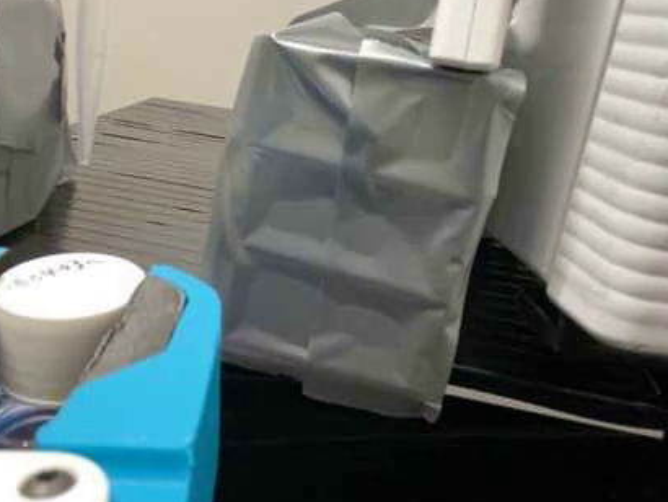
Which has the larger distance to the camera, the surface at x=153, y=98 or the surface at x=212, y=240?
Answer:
The surface at x=153, y=98
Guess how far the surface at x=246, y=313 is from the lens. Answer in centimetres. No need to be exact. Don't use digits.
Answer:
Twenty-five centimetres
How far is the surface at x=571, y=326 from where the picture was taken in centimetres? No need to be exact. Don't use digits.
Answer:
Twenty-five centimetres
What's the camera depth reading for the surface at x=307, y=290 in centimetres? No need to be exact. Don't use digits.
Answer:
Twenty-five centimetres
